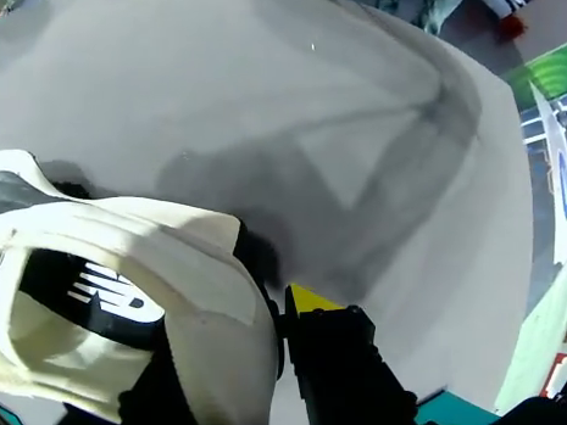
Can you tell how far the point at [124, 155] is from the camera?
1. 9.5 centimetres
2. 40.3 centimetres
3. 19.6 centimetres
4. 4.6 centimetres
3.
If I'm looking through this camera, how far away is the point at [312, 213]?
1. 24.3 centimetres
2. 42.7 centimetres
1.
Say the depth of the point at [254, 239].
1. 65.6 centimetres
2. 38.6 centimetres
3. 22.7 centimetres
3.
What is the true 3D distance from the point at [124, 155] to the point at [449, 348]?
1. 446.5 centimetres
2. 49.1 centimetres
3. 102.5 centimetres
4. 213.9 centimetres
2.
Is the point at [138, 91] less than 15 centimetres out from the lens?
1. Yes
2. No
2.
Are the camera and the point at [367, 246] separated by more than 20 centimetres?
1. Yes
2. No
1.
